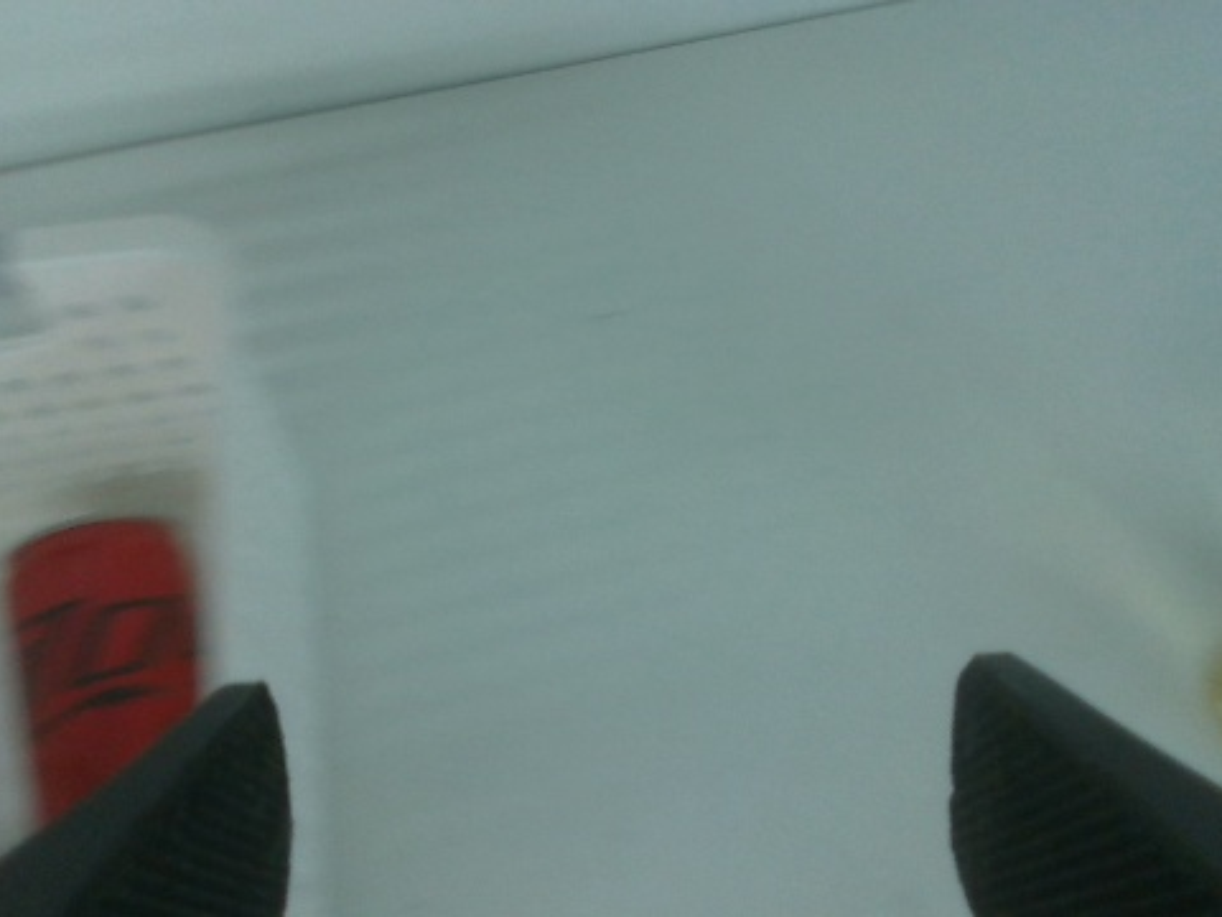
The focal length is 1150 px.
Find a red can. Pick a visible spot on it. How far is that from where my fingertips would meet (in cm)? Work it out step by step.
Where the fingertips would meet: pixel (628, 757), depth ~ 11.9 cm
Red can: pixel (100, 584), depth ~ 34.8 cm
Ahead = object depth - fingertip depth = 34.8 - 11.9 = 22.9 cm
Right of the fingertips ~ -15.1 cm
Down from the fingertips ~ 0.7 cm
Total distance = sqrt(ahead**2 + right**2 + down**2) = sqrt(22.9**2 + (-15.1)**2 + 0.7**2) = 27.4 cm
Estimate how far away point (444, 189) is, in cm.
46.5
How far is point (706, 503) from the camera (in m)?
0.414
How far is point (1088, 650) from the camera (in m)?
0.391
